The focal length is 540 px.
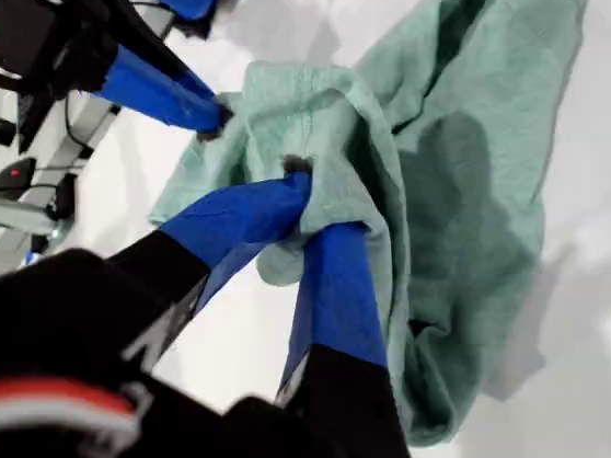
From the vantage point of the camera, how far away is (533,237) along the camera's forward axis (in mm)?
199

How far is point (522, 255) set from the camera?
199mm

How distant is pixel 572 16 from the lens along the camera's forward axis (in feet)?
0.68

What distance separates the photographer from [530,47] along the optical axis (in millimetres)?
211

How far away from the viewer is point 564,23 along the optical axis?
208mm
